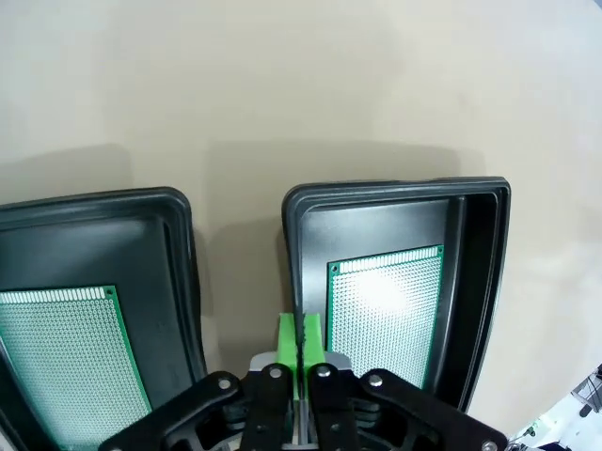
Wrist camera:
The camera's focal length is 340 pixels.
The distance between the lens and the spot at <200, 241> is 15.2 cm.
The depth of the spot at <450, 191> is 14.2 cm.
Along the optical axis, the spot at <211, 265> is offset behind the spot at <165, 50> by 3.2 cm.
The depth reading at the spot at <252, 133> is 14.7 cm.
